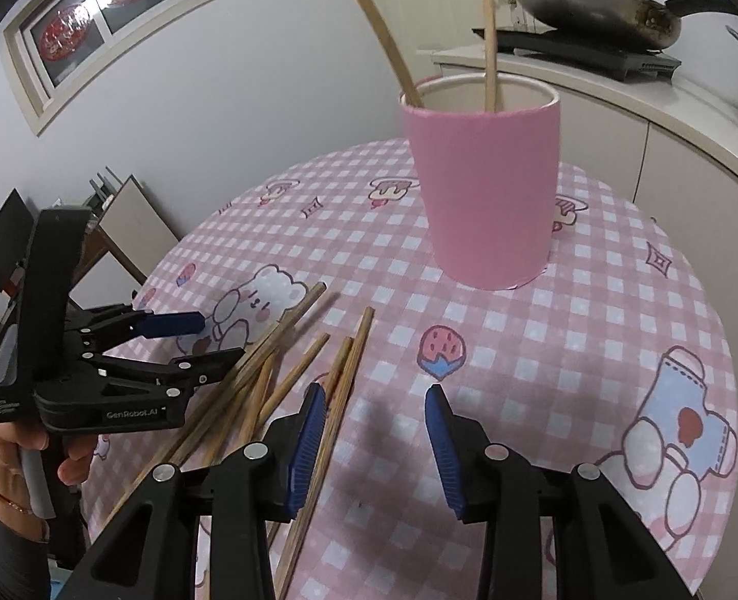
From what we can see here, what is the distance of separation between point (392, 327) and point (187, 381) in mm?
121

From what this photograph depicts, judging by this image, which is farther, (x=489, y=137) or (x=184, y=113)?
(x=184, y=113)

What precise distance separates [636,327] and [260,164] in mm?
1619

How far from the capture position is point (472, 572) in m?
0.092

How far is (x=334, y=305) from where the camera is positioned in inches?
8.26

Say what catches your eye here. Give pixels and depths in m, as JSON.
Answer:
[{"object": "tall pink cup", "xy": [483, 185], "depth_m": 0.129}, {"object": "round desk", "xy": [606, 339], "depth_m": 0.138}]

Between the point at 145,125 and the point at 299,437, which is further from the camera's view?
the point at 145,125

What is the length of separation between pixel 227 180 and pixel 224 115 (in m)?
0.341

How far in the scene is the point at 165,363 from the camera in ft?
0.744

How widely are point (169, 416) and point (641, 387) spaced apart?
0.238 metres

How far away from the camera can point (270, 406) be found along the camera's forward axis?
17.2cm

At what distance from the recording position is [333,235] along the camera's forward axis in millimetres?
259

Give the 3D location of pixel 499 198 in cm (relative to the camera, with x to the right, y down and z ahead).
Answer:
(5.9, -4.7, 13.2)

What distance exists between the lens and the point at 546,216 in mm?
145

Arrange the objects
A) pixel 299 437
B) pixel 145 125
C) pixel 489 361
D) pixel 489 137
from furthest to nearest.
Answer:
pixel 145 125
pixel 489 361
pixel 489 137
pixel 299 437

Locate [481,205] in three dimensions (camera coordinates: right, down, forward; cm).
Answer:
(5.3, -4.5, 13.9)

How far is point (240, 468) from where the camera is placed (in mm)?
69

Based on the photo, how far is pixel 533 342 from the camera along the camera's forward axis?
15.2 cm
